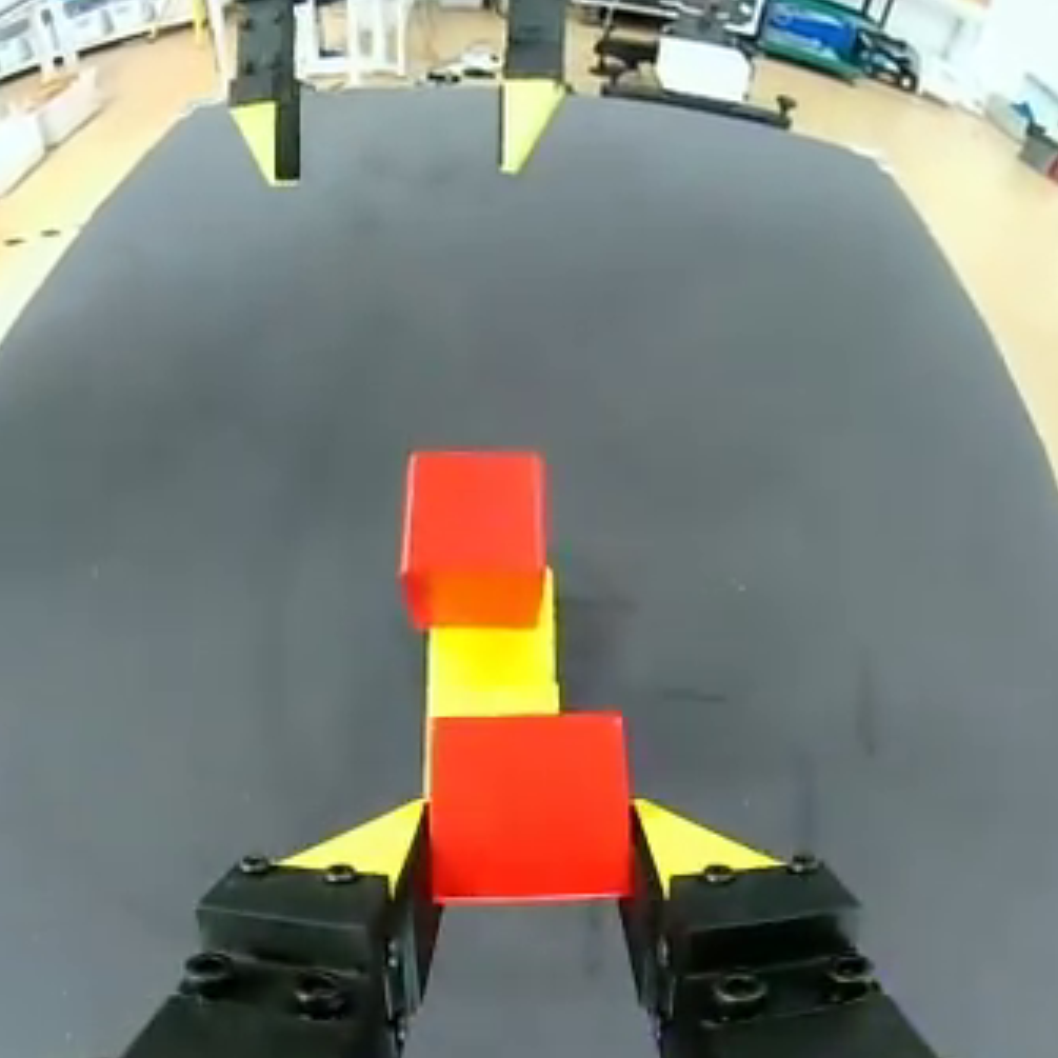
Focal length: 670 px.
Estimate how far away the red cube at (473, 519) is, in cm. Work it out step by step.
Physical size ≈ 3.8 cm
Edges: (473, 453), (473, 623)
Apparent size = 623 - 453 = 170 px
Depth = focal length * physical size / apparent size = 670 * 3.8 / 170 = 15.0 cm
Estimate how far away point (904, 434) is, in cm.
32.7
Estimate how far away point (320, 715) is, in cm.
23.0
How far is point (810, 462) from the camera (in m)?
0.309
